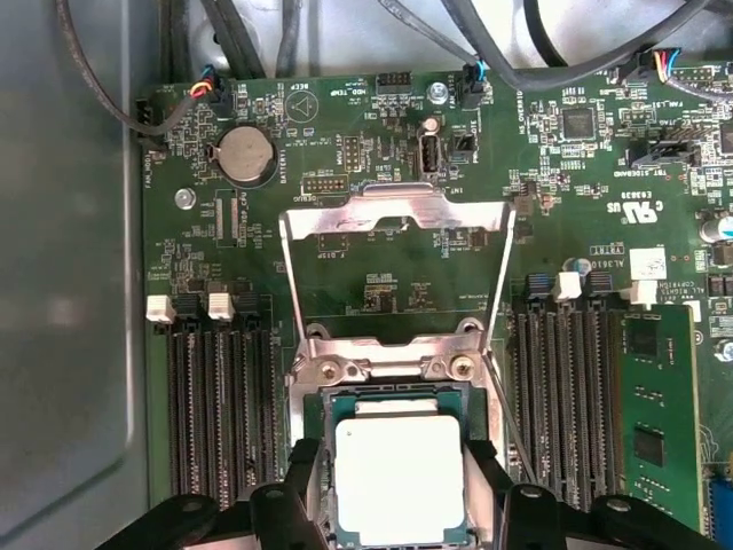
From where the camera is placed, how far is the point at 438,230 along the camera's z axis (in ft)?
0.545

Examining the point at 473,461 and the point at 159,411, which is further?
the point at 159,411

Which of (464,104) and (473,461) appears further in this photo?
(464,104)

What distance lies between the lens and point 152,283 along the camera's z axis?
16.6 cm

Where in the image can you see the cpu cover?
[395, 203]

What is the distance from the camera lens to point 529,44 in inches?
7.07

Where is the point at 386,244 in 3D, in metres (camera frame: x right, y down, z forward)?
(0.008, -0.013, 0.165)

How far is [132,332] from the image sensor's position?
0.159 m

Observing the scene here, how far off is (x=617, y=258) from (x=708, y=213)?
38 millimetres

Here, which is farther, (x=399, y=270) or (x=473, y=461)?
(x=399, y=270)

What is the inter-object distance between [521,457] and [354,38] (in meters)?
0.174

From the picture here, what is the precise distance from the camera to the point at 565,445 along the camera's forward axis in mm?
159

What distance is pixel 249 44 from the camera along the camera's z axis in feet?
0.589

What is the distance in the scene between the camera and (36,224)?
0.383 feet

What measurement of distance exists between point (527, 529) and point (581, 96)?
149 millimetres

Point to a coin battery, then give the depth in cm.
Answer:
(243, 155), 16.1 cm

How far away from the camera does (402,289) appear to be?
165 millimetres

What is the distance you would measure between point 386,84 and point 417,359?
0.324 ft

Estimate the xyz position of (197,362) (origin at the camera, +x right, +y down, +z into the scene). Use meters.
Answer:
(-0.059, 0.029, 0.161)
